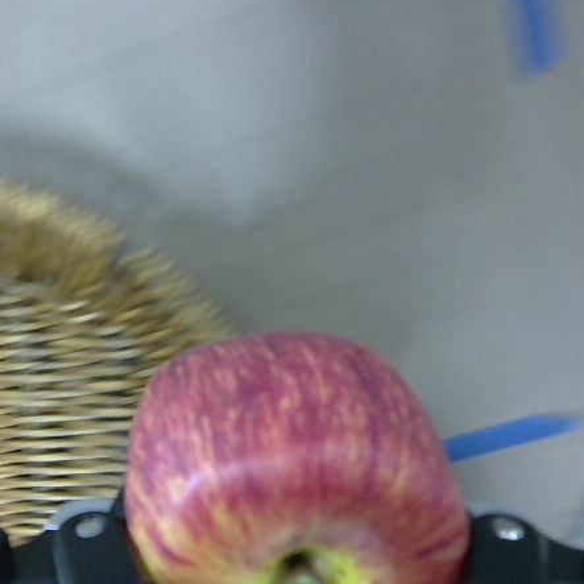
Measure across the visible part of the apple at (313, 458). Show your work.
Real size ≈ 5.8 cm
Opposite edges: (128, 458), (446, 458)
Apparent size = 446 - 128 = 318 px
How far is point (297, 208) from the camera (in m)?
0.193
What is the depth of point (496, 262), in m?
0.196
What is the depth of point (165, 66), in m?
0.186
